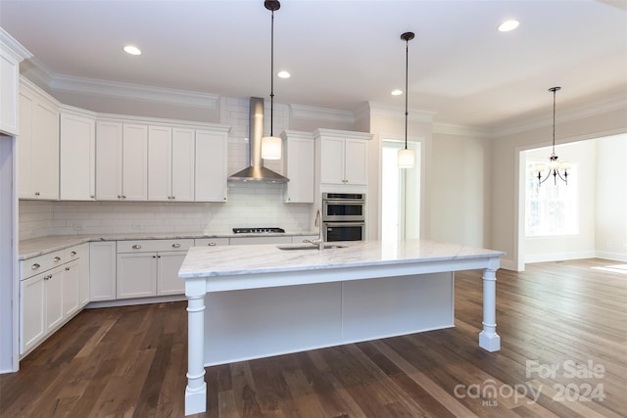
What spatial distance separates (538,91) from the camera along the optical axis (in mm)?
4438

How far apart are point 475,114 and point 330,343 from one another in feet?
15.9

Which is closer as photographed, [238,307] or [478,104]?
[238,307]

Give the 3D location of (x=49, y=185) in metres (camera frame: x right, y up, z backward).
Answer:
(-2.87, 0.26, -3.37)

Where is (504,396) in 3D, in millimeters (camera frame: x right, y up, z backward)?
(1314, -1297, -2137)

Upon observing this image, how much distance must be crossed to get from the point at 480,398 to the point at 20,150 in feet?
14.2

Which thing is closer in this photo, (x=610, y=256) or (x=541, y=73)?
(x=541, y=73)

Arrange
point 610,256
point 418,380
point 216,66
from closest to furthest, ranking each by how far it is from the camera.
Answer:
point 418,380 < point 216,66 < point 610,256

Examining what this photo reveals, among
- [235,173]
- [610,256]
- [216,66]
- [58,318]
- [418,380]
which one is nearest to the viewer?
[418,380]

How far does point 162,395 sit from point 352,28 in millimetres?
3344

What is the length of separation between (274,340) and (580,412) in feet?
7.10

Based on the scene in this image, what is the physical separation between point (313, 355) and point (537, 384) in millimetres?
1706

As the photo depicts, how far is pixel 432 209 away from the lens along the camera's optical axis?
6266 mm

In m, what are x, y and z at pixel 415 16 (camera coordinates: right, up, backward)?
(0.88, 1.65, -2.66)

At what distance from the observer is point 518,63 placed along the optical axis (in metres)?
3.54

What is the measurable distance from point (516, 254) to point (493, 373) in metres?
4.60

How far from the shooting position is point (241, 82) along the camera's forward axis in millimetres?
4148

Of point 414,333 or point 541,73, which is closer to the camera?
point 414,333

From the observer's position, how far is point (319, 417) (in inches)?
76.0

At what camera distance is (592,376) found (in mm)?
2387

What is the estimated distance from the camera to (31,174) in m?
3.05

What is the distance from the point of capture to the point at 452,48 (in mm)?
3201

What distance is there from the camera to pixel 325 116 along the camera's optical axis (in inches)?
209
